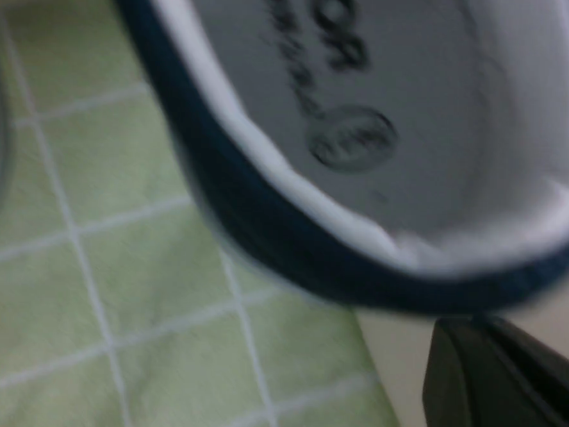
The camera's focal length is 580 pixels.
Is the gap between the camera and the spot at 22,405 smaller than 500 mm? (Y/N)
Y
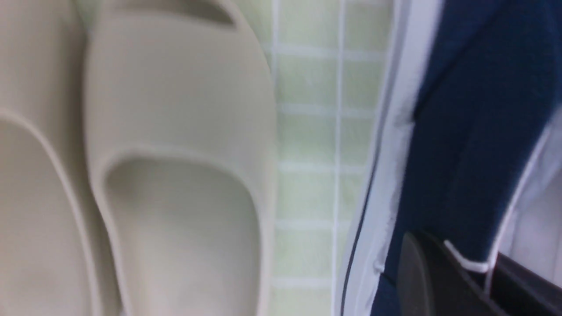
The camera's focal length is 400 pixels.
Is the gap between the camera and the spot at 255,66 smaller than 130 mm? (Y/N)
N
